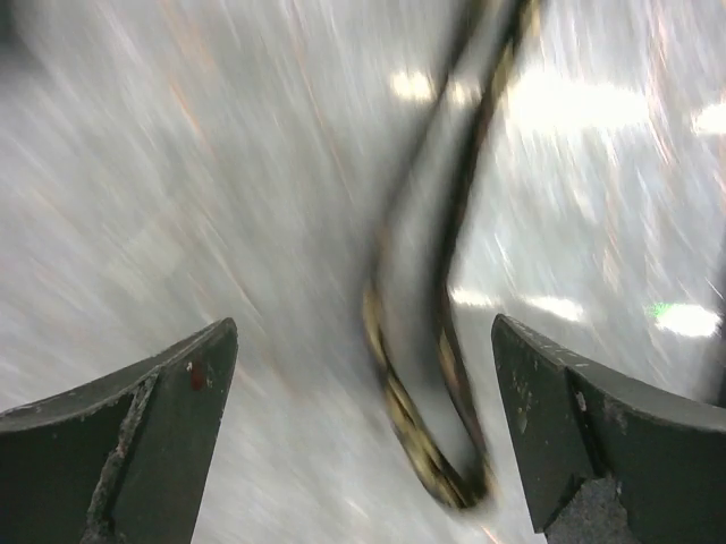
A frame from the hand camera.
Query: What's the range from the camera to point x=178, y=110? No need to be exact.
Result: 229 mm
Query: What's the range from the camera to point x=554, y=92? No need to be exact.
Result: 232 mm
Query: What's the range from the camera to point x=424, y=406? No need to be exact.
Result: 257 mm
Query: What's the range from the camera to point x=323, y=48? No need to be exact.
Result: 226 mm
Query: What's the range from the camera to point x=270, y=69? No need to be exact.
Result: 227 mm
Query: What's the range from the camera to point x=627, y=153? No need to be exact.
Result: 238 mm
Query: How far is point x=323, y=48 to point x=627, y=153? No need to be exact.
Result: 171 mm
